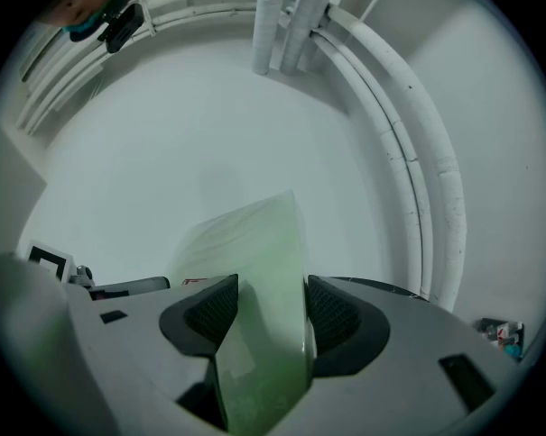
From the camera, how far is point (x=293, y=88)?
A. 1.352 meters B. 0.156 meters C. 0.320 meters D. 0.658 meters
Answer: D.
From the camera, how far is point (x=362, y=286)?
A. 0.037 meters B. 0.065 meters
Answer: B.
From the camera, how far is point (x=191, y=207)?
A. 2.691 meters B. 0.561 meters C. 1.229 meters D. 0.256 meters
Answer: B.
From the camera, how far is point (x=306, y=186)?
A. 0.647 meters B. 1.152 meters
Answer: A.
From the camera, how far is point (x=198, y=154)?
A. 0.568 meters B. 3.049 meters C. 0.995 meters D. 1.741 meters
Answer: A.
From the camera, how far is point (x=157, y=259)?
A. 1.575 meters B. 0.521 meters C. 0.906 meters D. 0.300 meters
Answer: B.
